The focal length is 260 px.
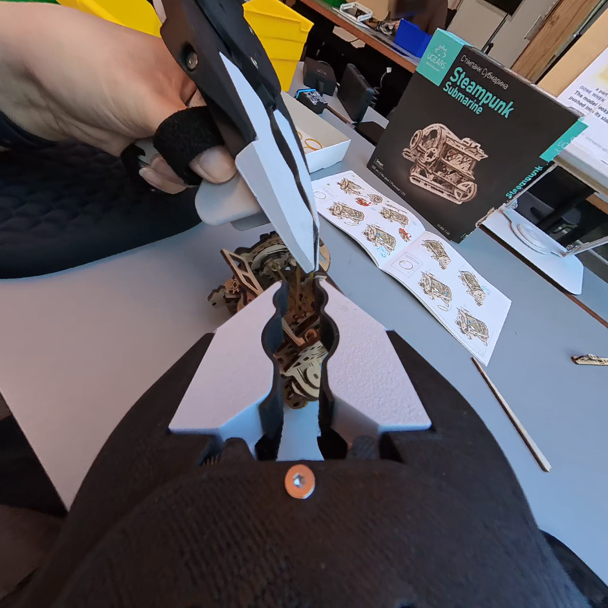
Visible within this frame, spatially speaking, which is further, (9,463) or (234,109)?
(9,463)

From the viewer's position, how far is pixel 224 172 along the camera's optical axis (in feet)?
0.418

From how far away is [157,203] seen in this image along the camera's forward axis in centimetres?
21.7

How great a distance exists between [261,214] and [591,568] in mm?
346

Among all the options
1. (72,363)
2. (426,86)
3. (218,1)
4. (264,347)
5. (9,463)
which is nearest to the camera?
(264,347)

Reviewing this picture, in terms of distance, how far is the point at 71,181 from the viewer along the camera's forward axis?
20.1cm

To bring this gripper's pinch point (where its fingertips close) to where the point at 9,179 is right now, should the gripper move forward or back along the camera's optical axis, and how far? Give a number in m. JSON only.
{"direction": "forward", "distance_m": 0.032}

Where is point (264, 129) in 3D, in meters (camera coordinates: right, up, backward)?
(-0.019, 0.083, -0.122)

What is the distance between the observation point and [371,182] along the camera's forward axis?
0.410 m

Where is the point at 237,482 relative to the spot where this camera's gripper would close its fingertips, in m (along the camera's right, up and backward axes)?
(-0.012, -0.048, 0.103)

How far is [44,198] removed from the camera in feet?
0.610

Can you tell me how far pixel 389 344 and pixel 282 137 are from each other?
0.127 meters

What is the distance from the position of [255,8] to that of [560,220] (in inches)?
55.23

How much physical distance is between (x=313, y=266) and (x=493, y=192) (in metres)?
0.328

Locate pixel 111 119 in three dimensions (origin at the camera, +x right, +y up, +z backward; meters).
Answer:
(-0.102, 0.097, -0.135)

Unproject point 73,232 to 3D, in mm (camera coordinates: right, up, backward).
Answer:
(-161, 50, -178)

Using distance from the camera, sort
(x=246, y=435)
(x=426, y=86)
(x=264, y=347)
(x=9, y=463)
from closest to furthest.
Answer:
(x=246, y=435) < (x=264, y=347) < (x=9, y=463) < (x=426, y=86)

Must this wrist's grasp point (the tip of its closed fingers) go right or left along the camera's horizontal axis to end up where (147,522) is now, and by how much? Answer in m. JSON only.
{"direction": "left", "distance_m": 0.026}

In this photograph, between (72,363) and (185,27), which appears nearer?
(185,27)

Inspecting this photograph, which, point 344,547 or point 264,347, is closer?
point 344,547

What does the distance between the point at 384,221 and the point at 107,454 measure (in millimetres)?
354

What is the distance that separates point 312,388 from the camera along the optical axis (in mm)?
147

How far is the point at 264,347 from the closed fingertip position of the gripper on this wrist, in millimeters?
70

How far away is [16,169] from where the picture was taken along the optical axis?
191 mm

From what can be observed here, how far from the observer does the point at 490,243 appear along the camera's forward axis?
42.8 centimetres

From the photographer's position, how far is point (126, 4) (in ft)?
1.283

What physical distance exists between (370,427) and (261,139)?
0.121m
